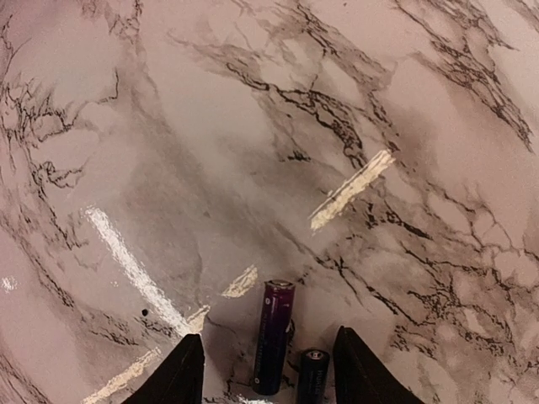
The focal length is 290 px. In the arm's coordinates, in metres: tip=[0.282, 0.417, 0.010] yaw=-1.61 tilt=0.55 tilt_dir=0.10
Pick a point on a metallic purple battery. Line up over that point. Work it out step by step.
Metallic purple battery: at (275, 337)
Spot straight below the gripper: (269, 345)
Gap right in the picture ~ 0.003 m
Gap up in the picture ~ 0.005 m
Picture right, in the arm's axes = (cos(yaw), sin(yaw)) = (cos(-1.61), sin(-1.61)) = (-0.039, -0.999)
Picture up, in the arm's axes = (-sin(yaw), cos(yaw)) = (0.999, -0.039)
Move = gap right * picture right + gap up * picture up = 0.003 * (-0.039, -0.999) + 0.005 * (0.999, -0.039) = (0.005, -0.003) m
Goal = tip + move = (0.282, 0.417) + (0.005, -0.003) = (0.287, 0.414) m
Distance to move = sqrt(0.005**2 + (-0.003)**2) = 0.006 m
Lined up before moving (within 0.02 m)? 0.006 < 0.02, so yes
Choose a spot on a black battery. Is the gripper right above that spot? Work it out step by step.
Black battery: at (312, 374)
Spot straight below the gripper: (269, 345)
Gap right in the picture ~ 0.016 m
Gap up in the picture ~ -0.011 m
Picture right, in the arm's axes = (cos(yaw), sin(yaw)) = (cos(-1.61), sin(-1.61)) = (-0.039, -0.999)
Picture up, in the arm's axes = (-sin(yaw), cos(yaw)) = (0.999, -0.039)
Move = gap right * picture right + gap up * picture up = 0.016 * (-0.039, -0.999) + (-0.011) * (0.999, -0.039) = (-0.012, -0.016) m
Goal = tip + move = (0.282, 0.417) + (-0.012, -0.016) = (0.270, 0.401) m
Distance to move = sqrt((-0.012)**2 + (-0.016)**2) = 0.02000 m
Lined up (within 0.02 m)? 0.02000 >= 0.02, so no
